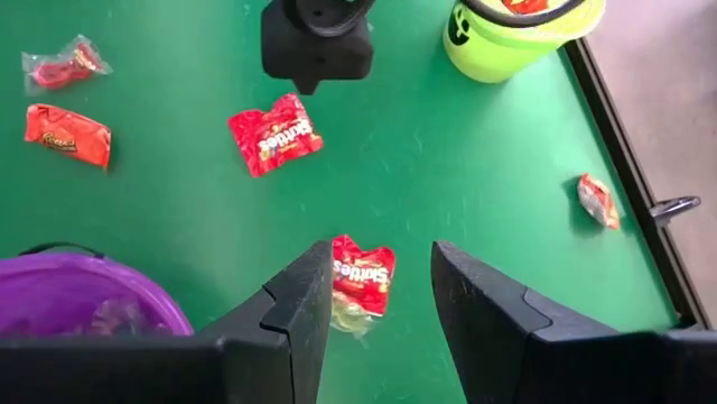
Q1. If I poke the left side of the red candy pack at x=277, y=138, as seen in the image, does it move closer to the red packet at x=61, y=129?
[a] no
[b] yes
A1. a

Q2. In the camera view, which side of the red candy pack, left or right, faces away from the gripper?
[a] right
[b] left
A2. b

